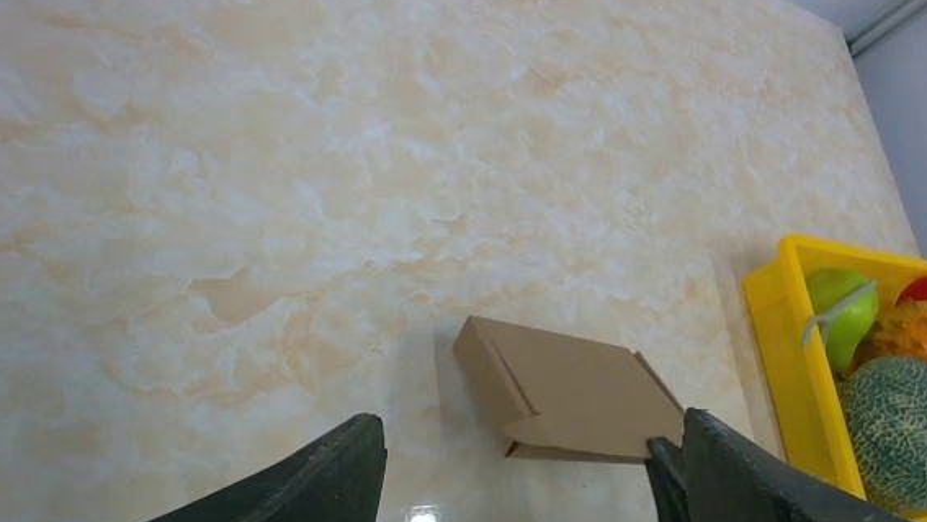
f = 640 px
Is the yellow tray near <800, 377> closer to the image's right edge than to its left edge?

yes

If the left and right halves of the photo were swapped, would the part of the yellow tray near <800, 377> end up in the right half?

no

